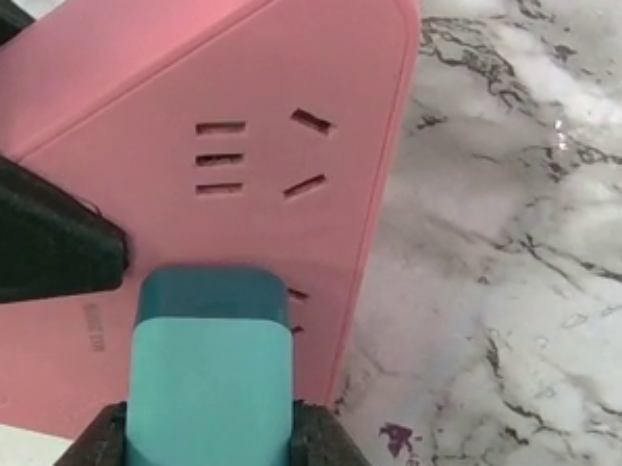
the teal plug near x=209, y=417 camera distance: 12.1 centimeters.
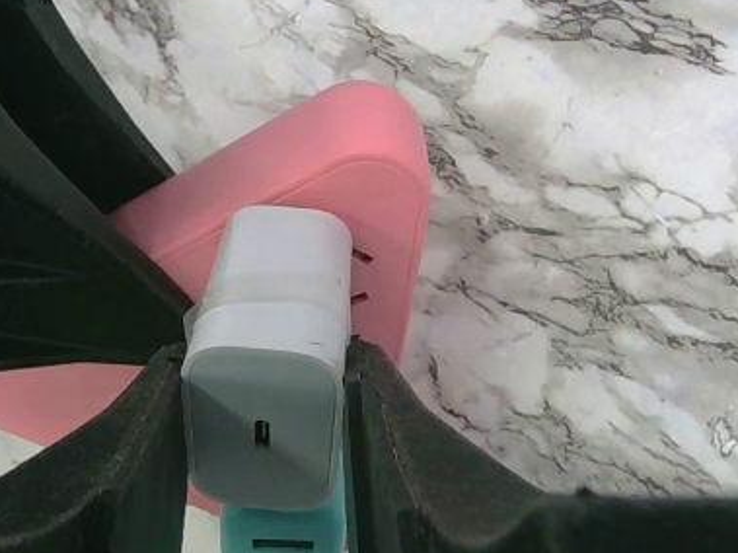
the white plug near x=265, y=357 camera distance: 12.0 centimeters.
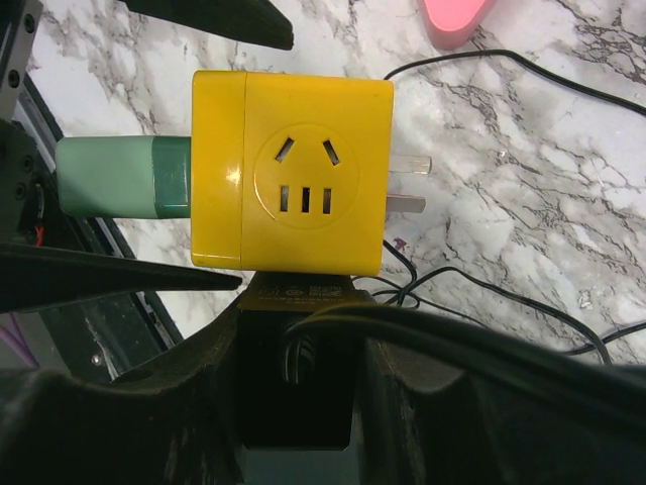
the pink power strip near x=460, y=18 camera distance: 22.5 centimeters.
